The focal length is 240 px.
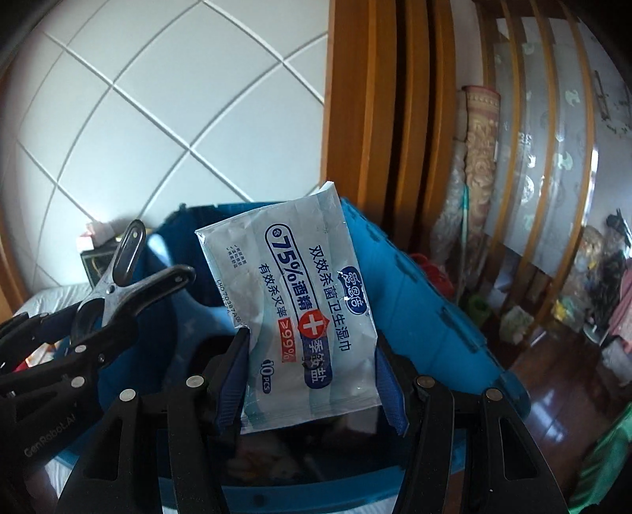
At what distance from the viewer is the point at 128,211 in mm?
653

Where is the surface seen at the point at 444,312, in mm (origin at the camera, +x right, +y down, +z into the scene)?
(134, 43, 218)

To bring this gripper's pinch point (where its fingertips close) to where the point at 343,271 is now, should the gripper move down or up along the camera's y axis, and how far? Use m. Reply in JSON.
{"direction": "up", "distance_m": 0.036}

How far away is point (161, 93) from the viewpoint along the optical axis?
50.6cm

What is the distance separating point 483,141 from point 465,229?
1.327 ft

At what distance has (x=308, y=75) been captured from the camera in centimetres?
61.4

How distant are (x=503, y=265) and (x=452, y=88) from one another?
37.64 inches

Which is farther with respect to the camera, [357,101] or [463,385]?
[357,101]

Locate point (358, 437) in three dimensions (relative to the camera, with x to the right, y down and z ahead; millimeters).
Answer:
(65, 233, 277)

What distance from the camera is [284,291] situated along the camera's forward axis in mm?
110

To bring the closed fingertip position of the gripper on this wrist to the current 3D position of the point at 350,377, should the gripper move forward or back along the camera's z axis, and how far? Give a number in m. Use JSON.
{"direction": "back", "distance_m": 0.023}

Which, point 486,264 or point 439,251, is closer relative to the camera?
point 439,251

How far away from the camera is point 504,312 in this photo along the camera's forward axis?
0.954m

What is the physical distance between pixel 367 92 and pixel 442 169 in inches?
15.78

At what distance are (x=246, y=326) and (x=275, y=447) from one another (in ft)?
0.991

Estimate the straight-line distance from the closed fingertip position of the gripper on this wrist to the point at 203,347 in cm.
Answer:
20.6

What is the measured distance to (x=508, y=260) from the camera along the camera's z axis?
101.4 centimetres

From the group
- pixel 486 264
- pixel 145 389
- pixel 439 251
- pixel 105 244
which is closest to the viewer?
pixel 145 389

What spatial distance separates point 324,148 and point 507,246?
1.051 metres

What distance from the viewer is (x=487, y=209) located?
34.48 inches

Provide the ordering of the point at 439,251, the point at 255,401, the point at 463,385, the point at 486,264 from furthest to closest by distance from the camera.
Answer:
the point at 486,264, the point at 439,251, the point at 463,385, the point at 255,401

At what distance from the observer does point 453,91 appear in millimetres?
604

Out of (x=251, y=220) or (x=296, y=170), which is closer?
(x=251, y=220)

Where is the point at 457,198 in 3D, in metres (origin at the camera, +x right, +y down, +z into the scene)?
(0.603, -0.295, 0.847)

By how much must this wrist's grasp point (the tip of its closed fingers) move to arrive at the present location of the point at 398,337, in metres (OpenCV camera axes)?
(0.113, 0.052, 0.170)

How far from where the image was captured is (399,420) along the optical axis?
2.58 inches

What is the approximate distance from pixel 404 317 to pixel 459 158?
0.859m
